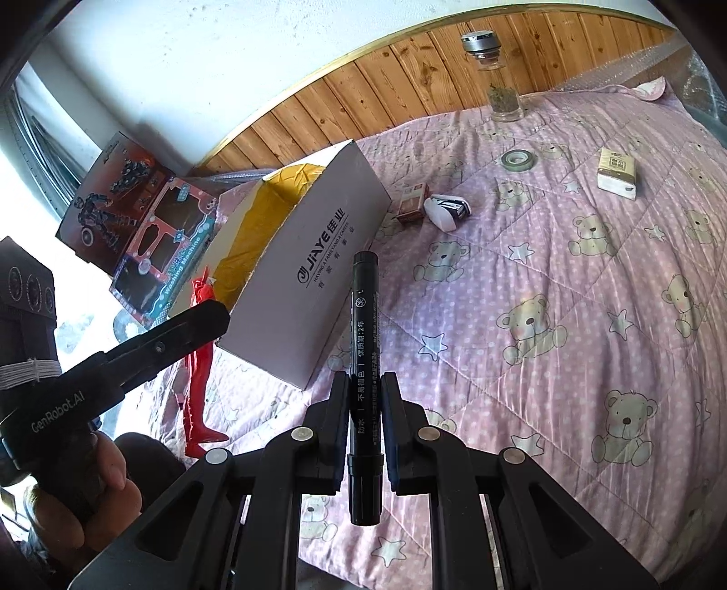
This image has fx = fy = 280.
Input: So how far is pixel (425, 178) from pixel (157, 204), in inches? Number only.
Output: 35.2
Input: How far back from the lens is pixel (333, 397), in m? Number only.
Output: 0.099
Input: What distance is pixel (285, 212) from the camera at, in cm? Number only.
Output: 51.2
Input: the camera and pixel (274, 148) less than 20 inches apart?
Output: No.
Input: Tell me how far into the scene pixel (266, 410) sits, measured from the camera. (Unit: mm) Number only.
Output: 313
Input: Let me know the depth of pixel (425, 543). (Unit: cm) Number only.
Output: 15.4
